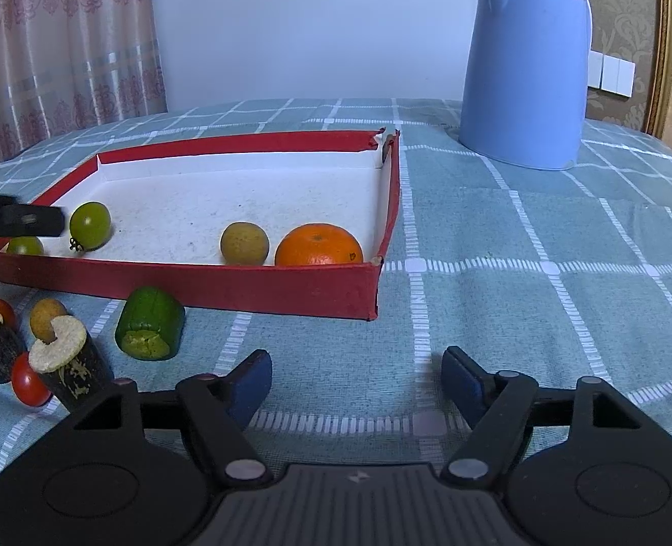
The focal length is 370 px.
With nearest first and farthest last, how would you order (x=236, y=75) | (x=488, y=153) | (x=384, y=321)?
(x=384, y=321) → (x=488, y=153) → (x=236, y=75)

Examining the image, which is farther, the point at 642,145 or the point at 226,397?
the point at 642,145

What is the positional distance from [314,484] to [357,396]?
0.334 ft

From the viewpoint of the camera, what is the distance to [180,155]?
1.126 ft

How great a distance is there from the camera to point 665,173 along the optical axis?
36.0cm

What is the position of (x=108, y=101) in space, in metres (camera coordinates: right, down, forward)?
(-0.828, -0.606, 1.088)

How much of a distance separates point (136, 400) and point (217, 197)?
248 mm

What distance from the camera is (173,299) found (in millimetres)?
179

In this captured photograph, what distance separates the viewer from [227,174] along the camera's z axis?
337 mm

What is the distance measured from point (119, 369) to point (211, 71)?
1252 millimetres

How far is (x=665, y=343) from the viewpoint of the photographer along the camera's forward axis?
15.1cm

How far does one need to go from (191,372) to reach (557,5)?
42.3 cm

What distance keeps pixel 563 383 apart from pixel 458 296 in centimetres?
7.5

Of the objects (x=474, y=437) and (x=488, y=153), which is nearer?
(x=474, y=437)

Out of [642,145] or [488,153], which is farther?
[642,145]

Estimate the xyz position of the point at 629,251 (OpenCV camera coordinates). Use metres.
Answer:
(0.218, -0.015, 0.221)

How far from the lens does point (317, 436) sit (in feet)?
0.455

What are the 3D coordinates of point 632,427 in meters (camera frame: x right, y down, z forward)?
(0.064, 0.035, 0.059)

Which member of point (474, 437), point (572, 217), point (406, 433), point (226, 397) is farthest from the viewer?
point (572, 217)

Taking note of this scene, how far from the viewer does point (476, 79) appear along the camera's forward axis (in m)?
0.354

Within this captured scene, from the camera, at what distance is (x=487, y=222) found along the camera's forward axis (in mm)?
258

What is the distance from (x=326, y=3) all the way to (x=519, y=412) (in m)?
1.133

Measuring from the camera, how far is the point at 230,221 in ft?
0.889
